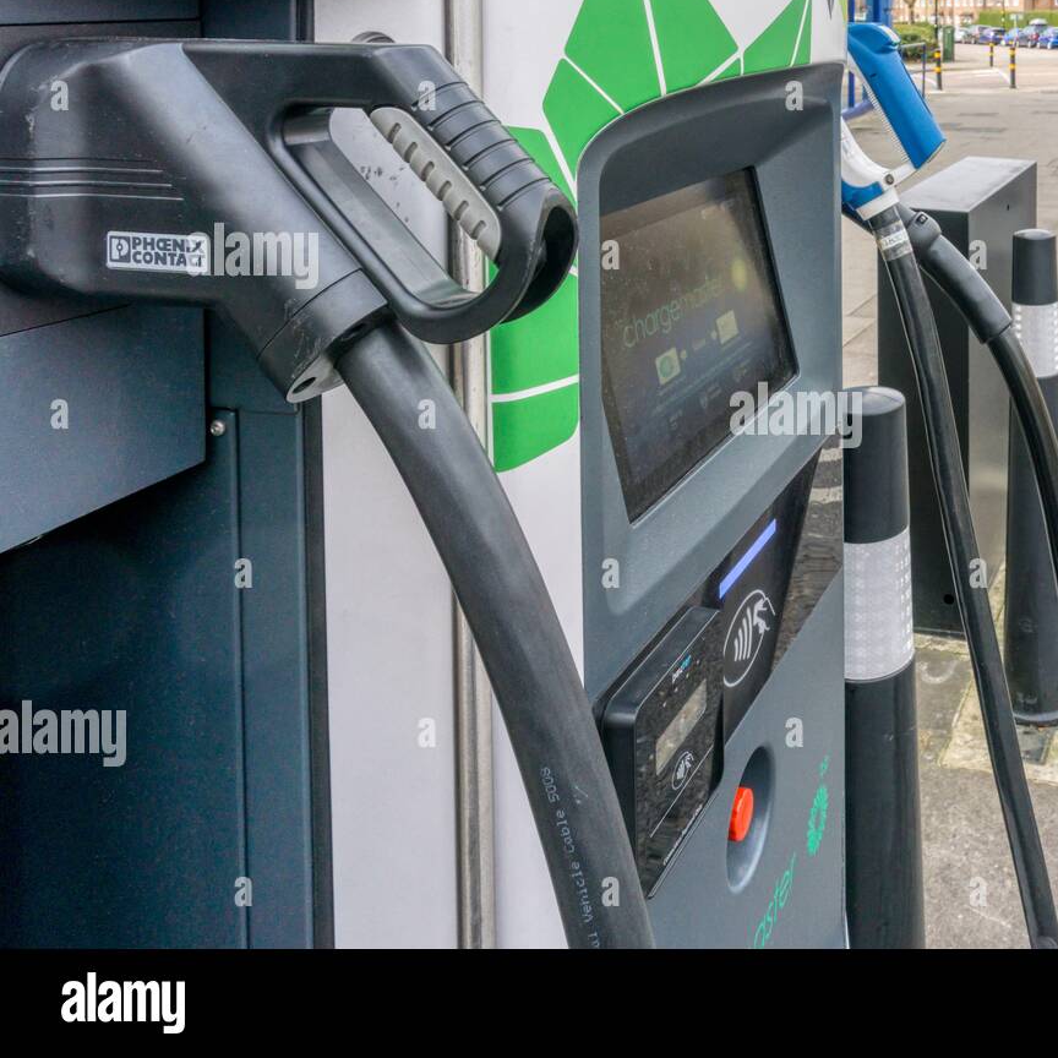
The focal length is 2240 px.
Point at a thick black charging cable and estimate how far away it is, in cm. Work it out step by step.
Position in the image: (961, 577)
Edge pixels: (892, 208), (1045, 947)
Apparent size = √((1045 - 892)² + (947 - 208)²) = 755 px
True size ≈ 107.4 cm
Distance from the camera = focal length · true size / apparent size = 2240 · 107.4 / 755 = 318.6 cm
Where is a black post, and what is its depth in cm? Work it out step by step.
Position in the image: (881, 680)
Edge pixels: (876, 388), (885, 947)
Apparent size = √((885 - 876)² + (947 - 388)²) = 559 px
True size ≈ 77.1 cm
Distance from the camera = focal length · true size / apparent size = 2240 · 77.1 / 559 = 309.0 cm
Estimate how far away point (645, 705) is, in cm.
231.2
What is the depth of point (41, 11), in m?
1.909
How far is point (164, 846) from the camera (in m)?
2.160
